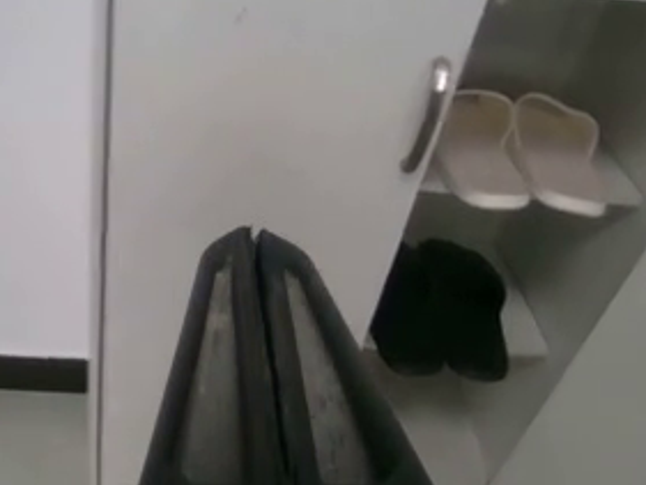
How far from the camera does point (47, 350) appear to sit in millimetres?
962

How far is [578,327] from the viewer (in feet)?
2.511

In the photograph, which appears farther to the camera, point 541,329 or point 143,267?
point 541,329

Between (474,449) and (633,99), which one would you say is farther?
(474,449)

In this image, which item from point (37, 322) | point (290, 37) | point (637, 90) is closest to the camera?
point (290, 37)

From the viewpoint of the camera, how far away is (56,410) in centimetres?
98.0

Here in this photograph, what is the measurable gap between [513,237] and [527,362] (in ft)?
0.471

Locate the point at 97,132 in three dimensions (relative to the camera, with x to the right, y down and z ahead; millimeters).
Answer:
(-143, -71, 469)

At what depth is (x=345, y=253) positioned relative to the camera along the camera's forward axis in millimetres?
591

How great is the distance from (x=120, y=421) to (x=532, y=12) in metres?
0.552

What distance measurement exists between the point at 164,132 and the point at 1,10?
0.314 meters

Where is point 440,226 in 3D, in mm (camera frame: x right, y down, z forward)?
(133, -18, 924)

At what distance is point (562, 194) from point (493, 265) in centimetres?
27.7

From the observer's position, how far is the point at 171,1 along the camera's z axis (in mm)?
434

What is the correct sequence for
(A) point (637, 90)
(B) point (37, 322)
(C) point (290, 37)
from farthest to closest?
(B) point (37, 322) → (A) point (637, 90) → (C) point (290, 37)

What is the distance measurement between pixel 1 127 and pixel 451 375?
634mm

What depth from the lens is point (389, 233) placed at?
58.4cm

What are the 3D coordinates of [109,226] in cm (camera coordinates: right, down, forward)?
(-15.2, -1.2, 52.4)

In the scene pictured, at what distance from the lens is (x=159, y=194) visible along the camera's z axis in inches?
20.34

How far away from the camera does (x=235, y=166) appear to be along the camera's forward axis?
51.7 centimetres

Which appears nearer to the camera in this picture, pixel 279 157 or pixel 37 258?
pixel 279 157

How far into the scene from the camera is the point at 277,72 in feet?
1.572

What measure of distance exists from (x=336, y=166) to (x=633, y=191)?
0.304 meters
